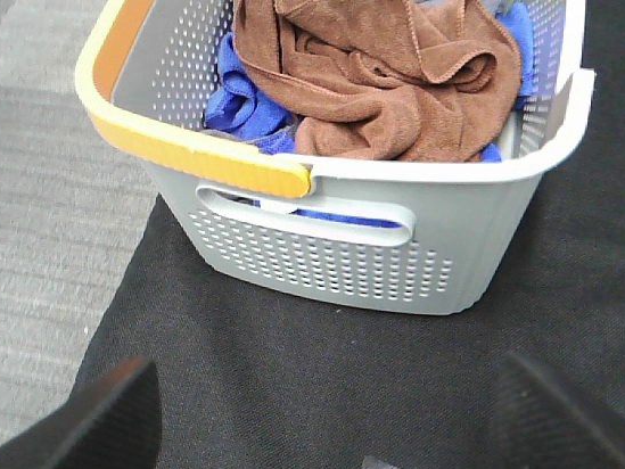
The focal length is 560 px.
Q: A crop window starts centred on the image; to bring it closer to the orange strip seen at x=194, y=154, should it slide left or right?
A: left
Q: Which half of the picture (left or right) would you mask so that the orange strip seen at x=194, y=154 stays visible?
A: right
